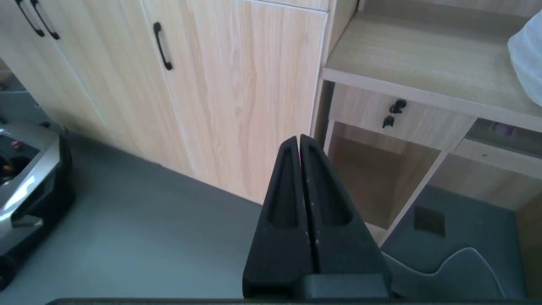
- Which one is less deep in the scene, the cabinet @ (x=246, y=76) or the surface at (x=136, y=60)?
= cabinet @ (x=246, y=76)
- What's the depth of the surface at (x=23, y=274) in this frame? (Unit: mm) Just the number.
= 870
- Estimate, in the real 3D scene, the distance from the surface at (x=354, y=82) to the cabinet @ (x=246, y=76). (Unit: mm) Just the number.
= 225
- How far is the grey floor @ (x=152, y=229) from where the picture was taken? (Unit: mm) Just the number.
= 948
